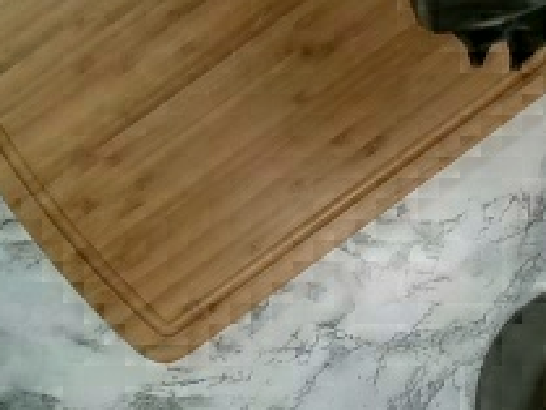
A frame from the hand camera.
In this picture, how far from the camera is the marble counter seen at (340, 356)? About 51.0 centimetres.
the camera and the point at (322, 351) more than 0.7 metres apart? No
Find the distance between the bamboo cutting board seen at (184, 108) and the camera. It's roughly 50.6 centimetres from the lens.
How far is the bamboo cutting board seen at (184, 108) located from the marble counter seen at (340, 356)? roughly 18.4 centimetres
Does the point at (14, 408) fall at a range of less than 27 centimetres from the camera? No
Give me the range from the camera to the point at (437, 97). I'd say 48.8 centimetres.
